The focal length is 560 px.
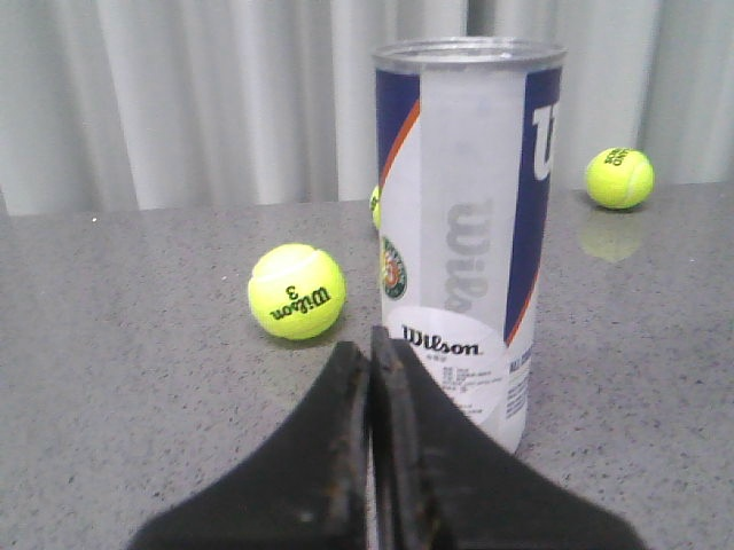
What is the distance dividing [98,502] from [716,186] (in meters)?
0.705

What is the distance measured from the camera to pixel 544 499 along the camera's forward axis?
64 mm

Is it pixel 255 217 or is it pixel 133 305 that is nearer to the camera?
pixel 133 305

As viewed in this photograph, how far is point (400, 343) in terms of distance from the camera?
11.8 cm

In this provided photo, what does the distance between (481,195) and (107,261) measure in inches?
16.83

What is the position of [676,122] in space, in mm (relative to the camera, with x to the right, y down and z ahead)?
(375, -156, 691)

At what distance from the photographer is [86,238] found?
0.582 meters

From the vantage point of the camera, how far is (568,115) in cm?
67.2

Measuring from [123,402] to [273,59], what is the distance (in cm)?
39.0

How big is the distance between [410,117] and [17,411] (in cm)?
30.5

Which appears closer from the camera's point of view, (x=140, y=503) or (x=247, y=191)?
(x=140, y=503)

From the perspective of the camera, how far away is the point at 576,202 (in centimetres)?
64.2

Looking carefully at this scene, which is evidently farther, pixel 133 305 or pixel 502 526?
pixel 133 305

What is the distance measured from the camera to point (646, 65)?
0.626 m

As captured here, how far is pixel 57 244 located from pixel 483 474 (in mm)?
597

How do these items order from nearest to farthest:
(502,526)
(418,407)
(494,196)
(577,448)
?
(502,526) < (418,407) < (494,196) < (577,448)

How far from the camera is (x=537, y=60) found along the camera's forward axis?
0.198 meters

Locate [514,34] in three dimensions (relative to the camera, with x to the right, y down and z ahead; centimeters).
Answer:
(15.7, -23.0, 60.7)

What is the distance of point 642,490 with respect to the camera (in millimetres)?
280

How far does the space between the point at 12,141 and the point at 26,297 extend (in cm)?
22.5

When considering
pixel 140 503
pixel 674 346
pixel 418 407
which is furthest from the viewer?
pixel 674 346

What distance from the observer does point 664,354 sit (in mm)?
379

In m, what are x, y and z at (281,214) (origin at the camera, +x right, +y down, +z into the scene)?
(-0.097, -0.039, 0.629)
